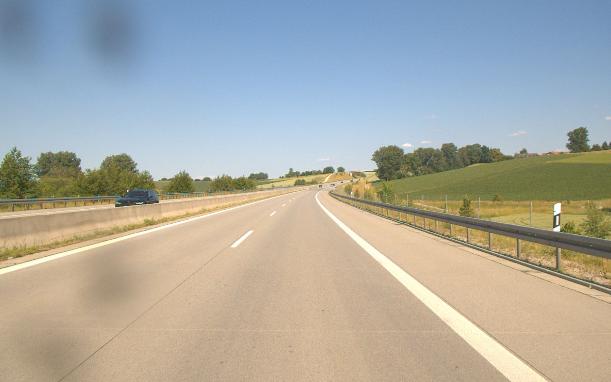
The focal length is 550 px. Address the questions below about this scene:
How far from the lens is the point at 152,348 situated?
535 cm

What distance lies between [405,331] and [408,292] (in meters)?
2.29

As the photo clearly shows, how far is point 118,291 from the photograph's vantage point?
8.21 meters

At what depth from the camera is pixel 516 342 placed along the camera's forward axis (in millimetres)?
5650

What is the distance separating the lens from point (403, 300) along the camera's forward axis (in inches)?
306

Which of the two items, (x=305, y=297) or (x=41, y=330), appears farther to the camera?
(x=305, y=297)

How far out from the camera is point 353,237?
17997mm

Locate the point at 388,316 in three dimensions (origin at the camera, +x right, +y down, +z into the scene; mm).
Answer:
(1022, 1475, 6792)

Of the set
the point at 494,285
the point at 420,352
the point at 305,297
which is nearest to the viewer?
the point at 420,352

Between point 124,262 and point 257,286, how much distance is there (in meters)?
4.01

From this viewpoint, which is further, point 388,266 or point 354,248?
point 354,248

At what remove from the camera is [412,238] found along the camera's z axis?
17.9 m

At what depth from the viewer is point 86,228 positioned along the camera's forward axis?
1691 cm

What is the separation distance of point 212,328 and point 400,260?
6.94 m

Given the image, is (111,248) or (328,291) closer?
(328,291)

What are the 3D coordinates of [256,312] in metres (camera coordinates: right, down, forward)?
(-0.61, 1.44, 6.85)

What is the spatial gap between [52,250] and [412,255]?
8680 millimetres

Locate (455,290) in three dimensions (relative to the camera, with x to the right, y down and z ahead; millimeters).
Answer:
(2357, 1487, 8587)

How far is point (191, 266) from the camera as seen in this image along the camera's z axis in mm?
11057

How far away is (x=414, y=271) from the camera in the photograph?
1044cm

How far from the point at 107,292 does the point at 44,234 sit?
23.6 feet

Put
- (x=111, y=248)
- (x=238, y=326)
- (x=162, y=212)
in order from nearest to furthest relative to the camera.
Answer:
(x=238, y=326) → (x=111, y=248) → (x=162, y=212)

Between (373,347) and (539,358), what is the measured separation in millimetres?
1540
